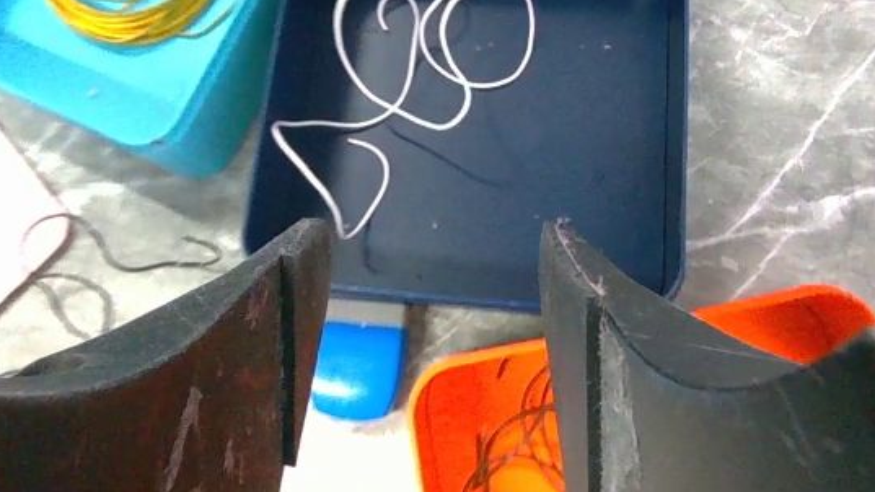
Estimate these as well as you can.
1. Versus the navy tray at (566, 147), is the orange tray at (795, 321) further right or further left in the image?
Right.
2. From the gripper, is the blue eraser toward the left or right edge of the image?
Left.
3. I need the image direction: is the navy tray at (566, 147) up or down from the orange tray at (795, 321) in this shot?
Up.
